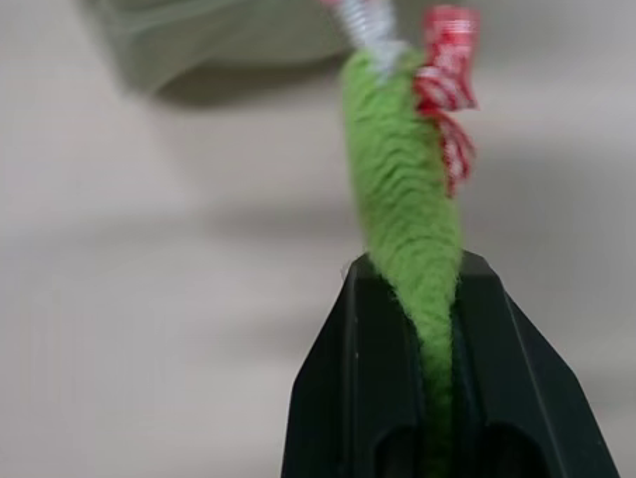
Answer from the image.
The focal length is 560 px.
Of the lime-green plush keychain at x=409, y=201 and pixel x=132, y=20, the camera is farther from pixel x=132, y=20.
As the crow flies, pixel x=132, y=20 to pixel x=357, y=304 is 9 cm.
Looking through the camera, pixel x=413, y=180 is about 7 cm away.
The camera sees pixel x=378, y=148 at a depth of 8 cm.
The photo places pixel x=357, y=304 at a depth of 7 cm.
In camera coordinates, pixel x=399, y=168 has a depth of 7 cm.
